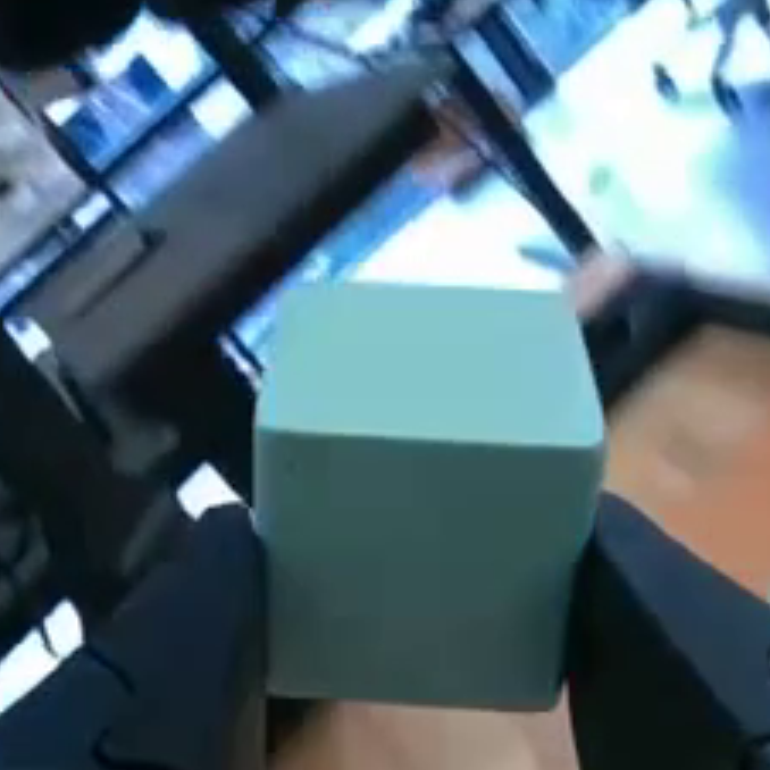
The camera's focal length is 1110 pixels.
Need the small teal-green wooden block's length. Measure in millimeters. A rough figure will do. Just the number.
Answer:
41
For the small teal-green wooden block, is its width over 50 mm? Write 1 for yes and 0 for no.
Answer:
0
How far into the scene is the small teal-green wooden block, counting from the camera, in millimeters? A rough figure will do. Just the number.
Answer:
93
